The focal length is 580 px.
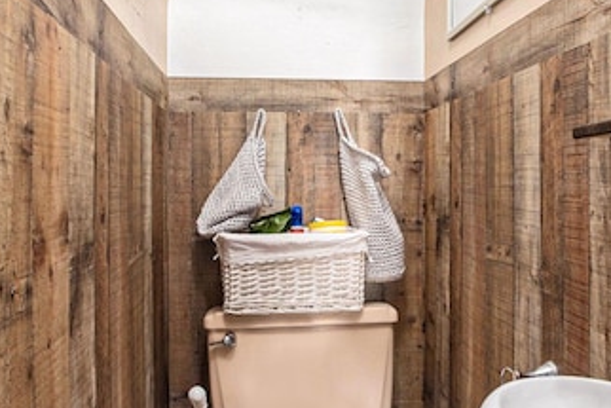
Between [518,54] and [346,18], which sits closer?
[518,54]

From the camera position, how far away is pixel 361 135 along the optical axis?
204 cm

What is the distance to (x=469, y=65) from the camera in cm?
163

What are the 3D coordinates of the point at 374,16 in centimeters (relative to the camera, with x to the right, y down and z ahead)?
(26, -68, 208)

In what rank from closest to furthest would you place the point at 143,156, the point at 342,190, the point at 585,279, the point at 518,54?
the point at 585,279
the point at 518,54
the point at 143,156
the point at 342,190

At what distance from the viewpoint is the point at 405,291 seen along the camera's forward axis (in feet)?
6.74

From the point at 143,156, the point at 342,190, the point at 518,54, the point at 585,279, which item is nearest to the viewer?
the point at 585,279

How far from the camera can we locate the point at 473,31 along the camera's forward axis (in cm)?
160

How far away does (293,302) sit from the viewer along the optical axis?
1.72 meters

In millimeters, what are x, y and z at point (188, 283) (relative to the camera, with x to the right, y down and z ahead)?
(-389, 270, 2031)

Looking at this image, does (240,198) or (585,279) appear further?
(240,198)

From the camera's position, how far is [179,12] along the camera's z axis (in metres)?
2.05

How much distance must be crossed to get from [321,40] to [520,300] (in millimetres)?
1195

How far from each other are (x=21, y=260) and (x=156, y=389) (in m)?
1.12

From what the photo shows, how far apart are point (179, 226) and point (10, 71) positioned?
4.18ft

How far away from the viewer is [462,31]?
1.69m

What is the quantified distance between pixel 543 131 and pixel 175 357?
56.4 inches

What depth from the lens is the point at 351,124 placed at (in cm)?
204

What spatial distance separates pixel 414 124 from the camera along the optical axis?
2.06 m

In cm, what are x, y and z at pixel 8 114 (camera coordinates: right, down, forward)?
(-37, -11, 77)

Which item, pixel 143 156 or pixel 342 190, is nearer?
pixel 143 156

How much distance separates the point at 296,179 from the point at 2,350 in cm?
133

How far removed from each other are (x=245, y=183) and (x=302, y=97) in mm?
407
